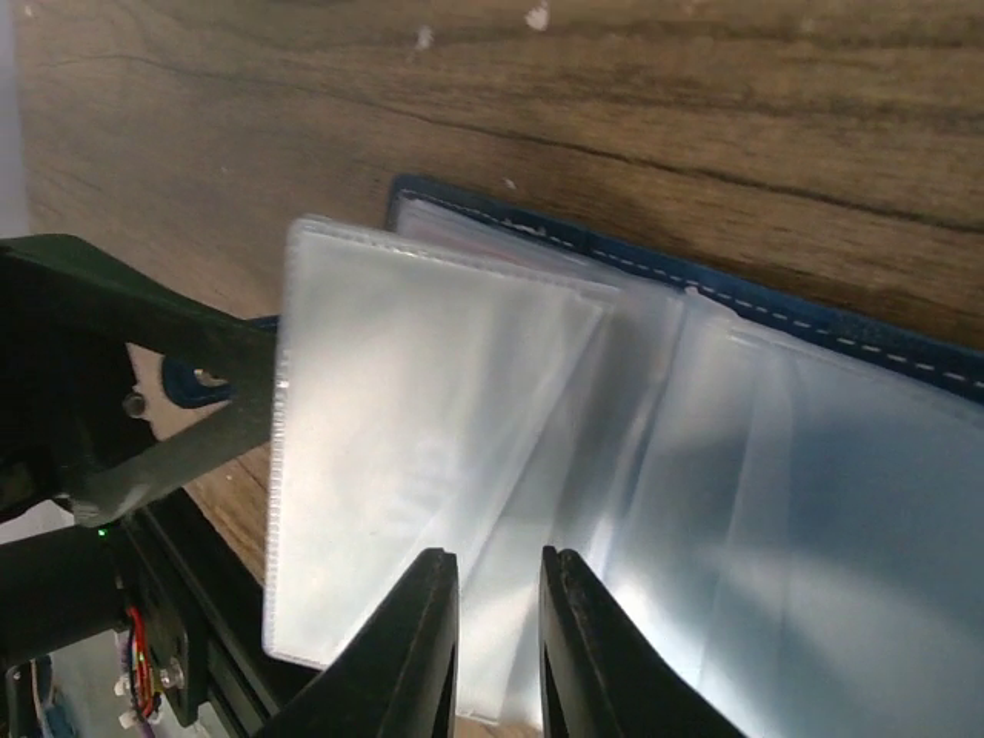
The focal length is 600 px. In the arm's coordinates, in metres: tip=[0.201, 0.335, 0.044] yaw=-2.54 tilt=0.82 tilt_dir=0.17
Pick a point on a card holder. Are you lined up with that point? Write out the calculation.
Card holder: at (831, 323)
Going straight down, the gripper lands at: (583, 544)
Offset right in the picture ~ 0.038 m
Offset up in the picture ~ 0.042 m
Picture right, in the arm's axes = (cos(yaw), sin(yaw)) = (cos(-2.54), sin(-2.54)) = (-0.824, -0.566)
Picture up, in the arm's axes = (-sin(yaw), cos(yaw)) = (0.566, -0.824)
Move = offset right * picture right + offset up * picture up = 0.038 * (-0.824, -0.566) + 0.042 * (0.566, -0.824) = (-0.008, -0.056) m
Goal = tip + move = (0.201, 0.335) + (-0.008, -0.056) = (0.193, 0.279) m
Distance to move = sqrt((-0.008)**2 + (-0.056)**2) = 0.057 m
Lined up (within 0.02 m)? 0.057 >= 0.02, so no
